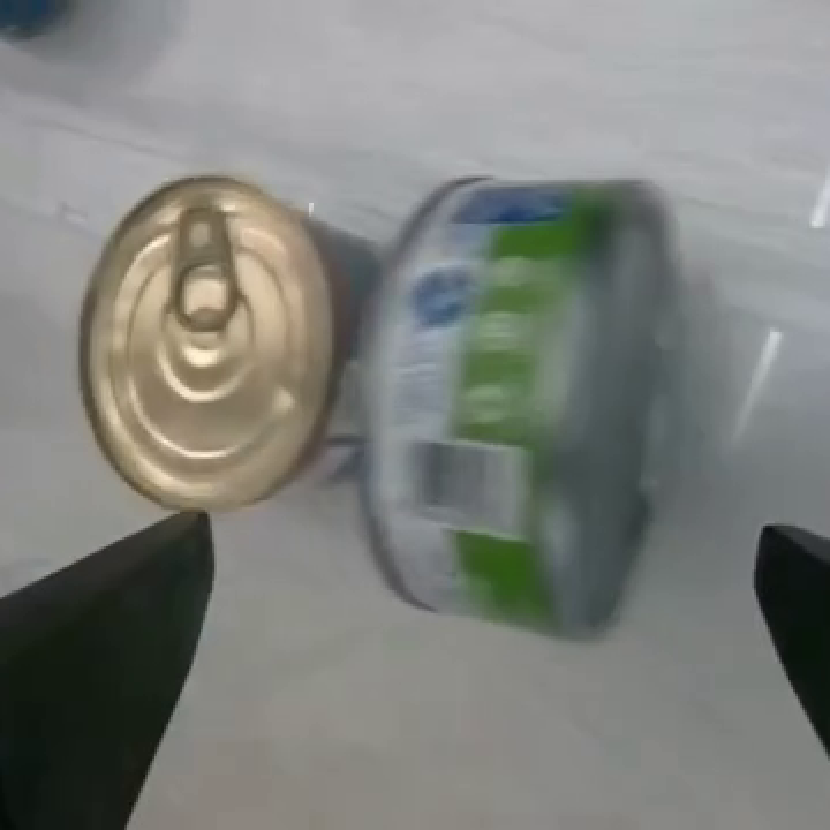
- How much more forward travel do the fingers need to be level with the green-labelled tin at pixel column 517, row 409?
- Still 0.5 in.
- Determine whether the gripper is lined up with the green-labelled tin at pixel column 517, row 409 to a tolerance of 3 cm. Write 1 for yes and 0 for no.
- 1
